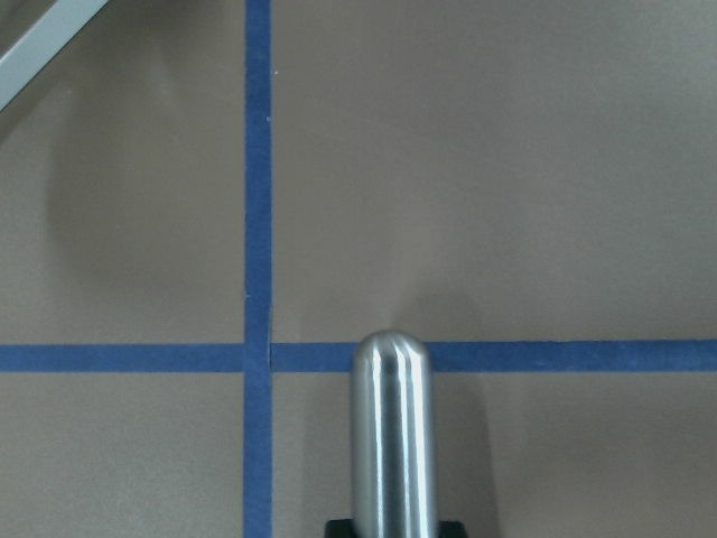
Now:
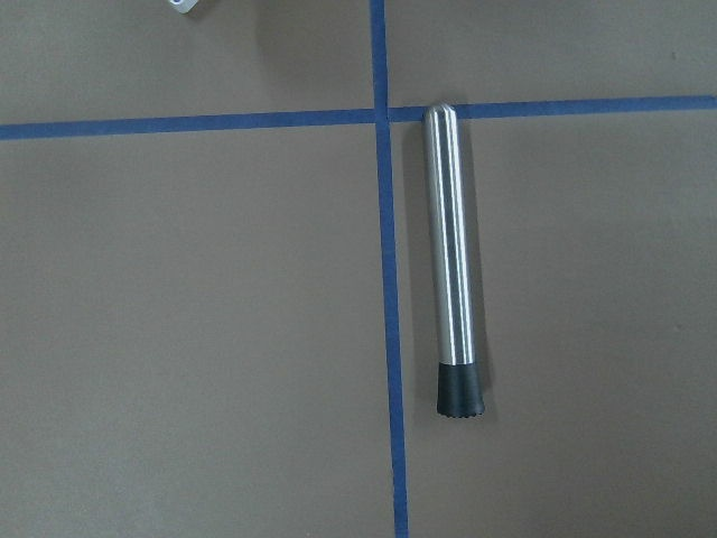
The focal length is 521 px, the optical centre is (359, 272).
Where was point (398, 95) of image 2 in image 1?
[292, 319]
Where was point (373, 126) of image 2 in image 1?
[240, 377]
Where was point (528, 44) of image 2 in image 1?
[565, 220]
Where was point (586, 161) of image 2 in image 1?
[712, 481]
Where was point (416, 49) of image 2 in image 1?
[331, 231]
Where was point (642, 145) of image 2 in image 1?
out of view
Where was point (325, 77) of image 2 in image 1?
[159, 282]
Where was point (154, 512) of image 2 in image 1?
out of view
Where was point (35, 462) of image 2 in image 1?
out of view
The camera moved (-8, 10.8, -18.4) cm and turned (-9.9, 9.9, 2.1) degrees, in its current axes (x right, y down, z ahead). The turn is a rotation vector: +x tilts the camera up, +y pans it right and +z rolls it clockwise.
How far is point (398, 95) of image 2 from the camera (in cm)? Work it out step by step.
In image 1: (292, 319)
Lens distortion: small
Corrected for the turn = (292, 319) rotated by (9.9, -9.9, -2.1) degrees = (198, 233)
Shift in x = 198 − 398 = -200 px
Pixels from centre = 198 − 359 = -161 px
Depth = (focal length × move right − pixels from centre × move ahead) ÷ shift = (521 × (-8) − (-161) × (-18.4)) ÷ (-200) = (-4168 − 2962.4) ÷ (-200) = -7130.4 ÷ (-200) = 35.7 cm
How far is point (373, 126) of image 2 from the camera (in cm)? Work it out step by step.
In image 1: (240, 377)
Lens distortion: small
Corrected for the turn = (240, 377) rotated by (9.9, -9.9, -2.1) degrees = (146, 295)
Shift in x = 146 − 373 = -227 px
Pixels from centre = 146 − 359 = -213 px
Depth = (focal length × move right − pixels from centre × move ahead) ÷ shift = (521 × (-8) − (-213) × (-18.4)) ÷ (-227) = (-4168 − 3919.2) ÷ (-227) = -8087.2 ÷ (-227) = 35.6 cm
